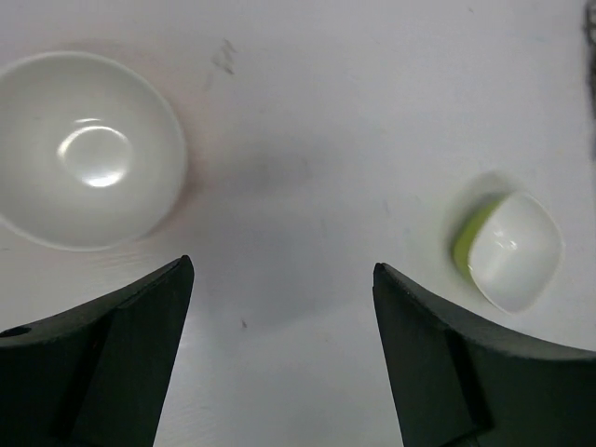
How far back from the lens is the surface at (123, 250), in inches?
Around 10.8in

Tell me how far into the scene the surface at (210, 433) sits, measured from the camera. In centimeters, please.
Around 30.8cm

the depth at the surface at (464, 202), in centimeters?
Around 36.3cm

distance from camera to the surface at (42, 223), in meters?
Around 0.229m

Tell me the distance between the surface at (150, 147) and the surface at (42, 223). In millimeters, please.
Around 85mm

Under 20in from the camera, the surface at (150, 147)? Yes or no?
Yes

